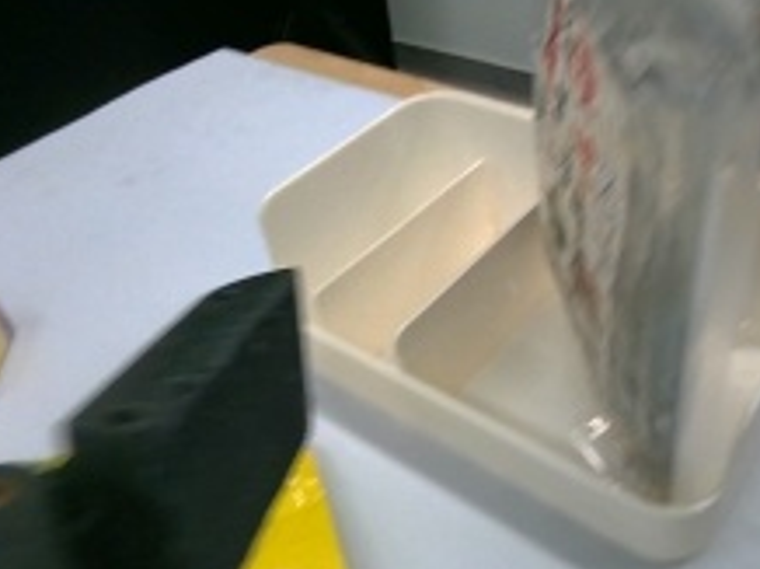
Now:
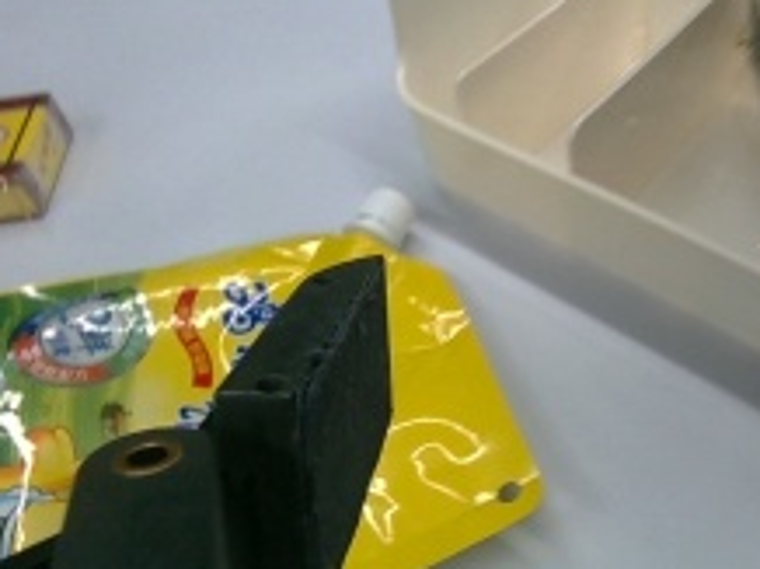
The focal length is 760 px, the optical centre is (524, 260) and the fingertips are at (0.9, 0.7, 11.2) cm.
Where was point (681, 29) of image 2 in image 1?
[504, 235]
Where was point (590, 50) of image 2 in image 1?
[444, 248]
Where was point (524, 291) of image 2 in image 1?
[376, 460]
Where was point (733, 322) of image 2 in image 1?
[539, 488]
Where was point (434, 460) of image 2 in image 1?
out of view
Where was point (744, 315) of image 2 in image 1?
[544, 484]
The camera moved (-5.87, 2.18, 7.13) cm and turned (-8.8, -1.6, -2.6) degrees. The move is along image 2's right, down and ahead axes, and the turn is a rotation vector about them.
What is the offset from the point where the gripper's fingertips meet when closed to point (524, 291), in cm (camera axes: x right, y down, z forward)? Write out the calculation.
Match in image 1: (376, 460)
Lens distortion: small
Without the rotation = (376, 460) rotated by (8.8, 1.6, 2.6) degrees = (396, 332)
Disparity in x = 396 − 524 = -128 px
Pixels from centre = 396 − 524 = -128 px
Depth = (focal length × move right − pixels from centre × move ahead) / disparity = (760 × (-5.87) − (-128) × 7.13) / (-128) = (-4461.2 − (-912.64)) / (-128) = -3548.56 / (-128) = 27.7 cm
Right of the camera = (x − centre x) × depth / focal length = (524 − 524) × 27.7 / 760 = 0.0 cm
Down from the camera = (y − centre y) × depth / focal length = (291 − 260) × 27.7 / 760 = 1.1 cm
Offset = (right, down, depth) − fingertips = (0.0, 1.1, 27.7) − (0.9, 0.7, 11.2) = (-0.9, 0.4, 16.5) cm
If I closed now, would that point be between the fingertips? no
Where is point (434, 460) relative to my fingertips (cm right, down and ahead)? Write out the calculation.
Match in image 1: out of view, so can't triangulate
Estimated depth ≈ 22.0 cm
Right of the camera = (x − centre x) × depth / focal length = (434 − 524) × 22.0 / 760 = -2.6 cm
Down from the camera = (y − centre y) × depth / focal length = (460 − 260) × 22.0 / 760 = 5.8 cm
Offset = (right, down, depth) − fingertips = (-2.6, 5.8, 22.0) − (0.9, 0.7, 11.2) = (-3.5, 5.1, 10.8) cm
If I closed now, would that point be between the fingertips? no
